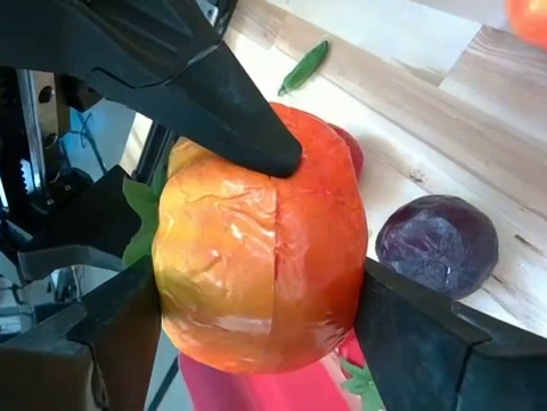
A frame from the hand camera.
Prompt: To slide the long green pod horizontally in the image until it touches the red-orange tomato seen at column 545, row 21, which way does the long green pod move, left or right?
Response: right

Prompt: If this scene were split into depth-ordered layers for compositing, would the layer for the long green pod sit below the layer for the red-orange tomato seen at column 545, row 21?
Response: yes

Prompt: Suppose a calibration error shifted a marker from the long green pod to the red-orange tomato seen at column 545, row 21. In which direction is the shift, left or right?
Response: right

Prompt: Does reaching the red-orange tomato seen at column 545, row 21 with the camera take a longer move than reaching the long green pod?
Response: no

